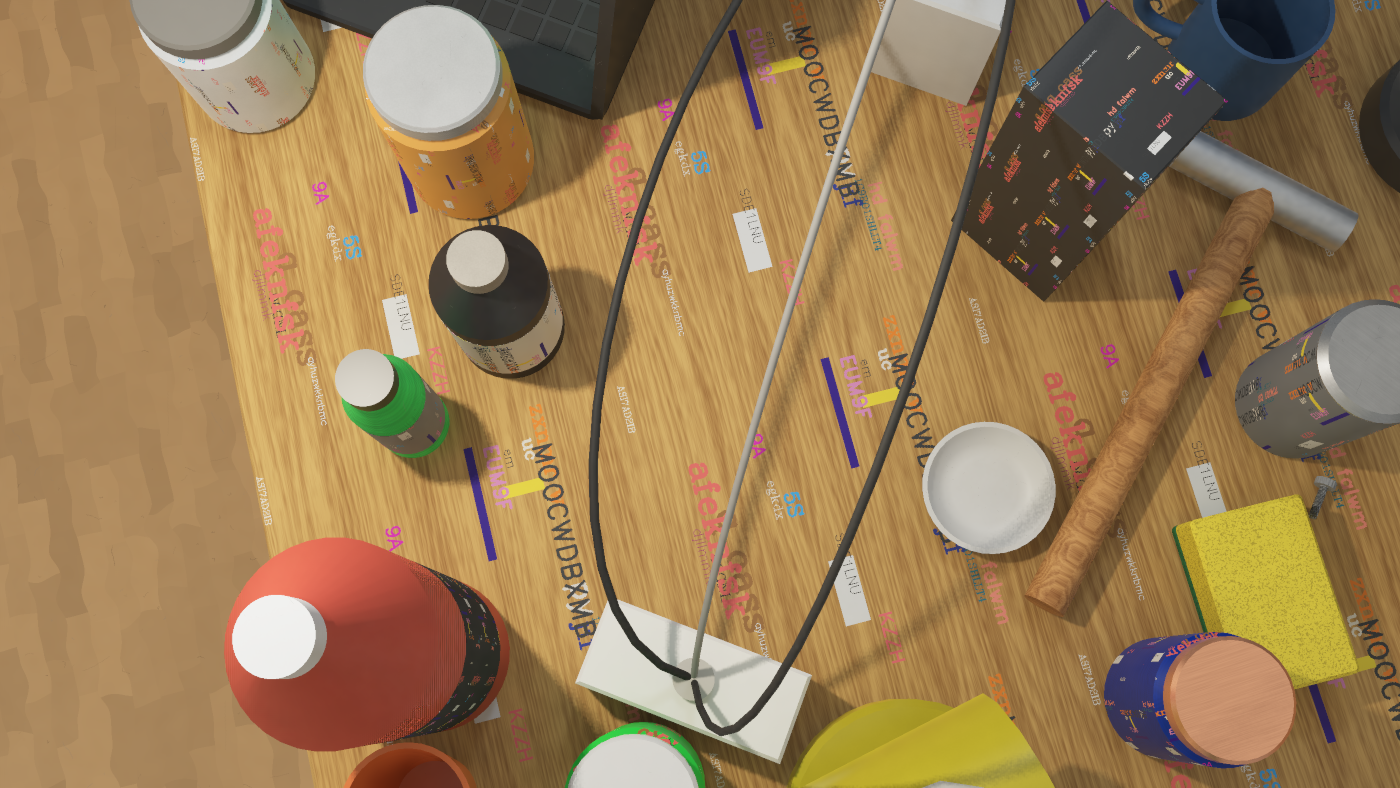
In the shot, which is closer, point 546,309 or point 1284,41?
point 546,309

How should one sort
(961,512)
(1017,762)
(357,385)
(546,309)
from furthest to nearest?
1. (961,512)
2. (546,309)
3. (357,385)
4. (1017,762)

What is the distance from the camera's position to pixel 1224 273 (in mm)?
830

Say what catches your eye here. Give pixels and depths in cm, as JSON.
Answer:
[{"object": "jar", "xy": [1201, 699], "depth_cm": 69.3}, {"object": "sponge", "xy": [1268, 586], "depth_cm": 78.4}]

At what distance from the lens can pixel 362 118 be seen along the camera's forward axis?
877 mm

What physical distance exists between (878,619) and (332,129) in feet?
1.477

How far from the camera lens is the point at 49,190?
5.137 ft

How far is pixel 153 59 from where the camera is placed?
159.8cm

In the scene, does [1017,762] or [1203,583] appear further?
[1203,583]

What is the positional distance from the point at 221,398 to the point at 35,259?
0.877 ft

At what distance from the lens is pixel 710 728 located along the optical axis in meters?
0.681

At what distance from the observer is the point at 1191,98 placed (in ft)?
2.190

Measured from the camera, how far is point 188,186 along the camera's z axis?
1567 millimetres

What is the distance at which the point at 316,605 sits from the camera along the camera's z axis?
0.528m

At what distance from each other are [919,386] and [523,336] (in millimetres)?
243

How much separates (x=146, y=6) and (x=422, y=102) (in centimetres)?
17.1

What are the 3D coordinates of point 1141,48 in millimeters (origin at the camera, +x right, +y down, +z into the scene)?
(212, -166, 673)

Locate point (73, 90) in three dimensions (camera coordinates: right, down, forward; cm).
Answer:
(-71.1, -34.4, 159.0)
